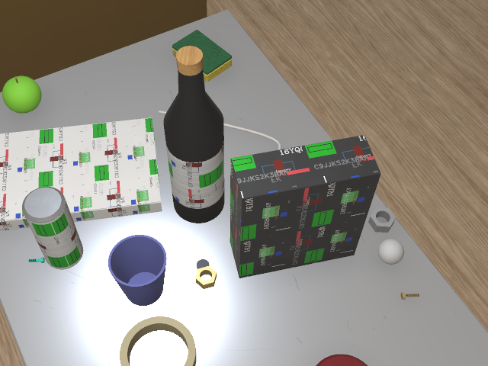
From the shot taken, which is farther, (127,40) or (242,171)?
(127,40)

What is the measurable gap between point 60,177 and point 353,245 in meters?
0.436

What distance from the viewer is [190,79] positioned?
75.3 centimetres

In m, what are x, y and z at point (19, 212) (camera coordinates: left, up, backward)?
(0.319, -0.042, -0.943)

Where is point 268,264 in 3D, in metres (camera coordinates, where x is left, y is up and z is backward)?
(-0.033, -0.112, -0.905)

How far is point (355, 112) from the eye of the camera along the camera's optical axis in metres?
1.947

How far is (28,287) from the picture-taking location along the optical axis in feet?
2.969

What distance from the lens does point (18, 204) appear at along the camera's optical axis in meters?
0.950

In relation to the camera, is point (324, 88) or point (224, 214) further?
point (324, 88)

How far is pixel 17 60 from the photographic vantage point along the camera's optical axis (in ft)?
3.978

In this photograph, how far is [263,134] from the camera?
105.8 centimetres

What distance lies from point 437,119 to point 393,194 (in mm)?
312

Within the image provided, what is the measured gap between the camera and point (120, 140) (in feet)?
3.342

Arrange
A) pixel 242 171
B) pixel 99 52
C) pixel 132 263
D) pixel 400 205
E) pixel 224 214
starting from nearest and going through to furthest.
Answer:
pixel 242 171
pixel 132 263
pixel 224 214
pixel 99 52
pixel 400 205

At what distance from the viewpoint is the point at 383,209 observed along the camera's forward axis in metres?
0.968

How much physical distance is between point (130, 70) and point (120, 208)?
0.293 metres

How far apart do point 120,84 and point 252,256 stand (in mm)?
421
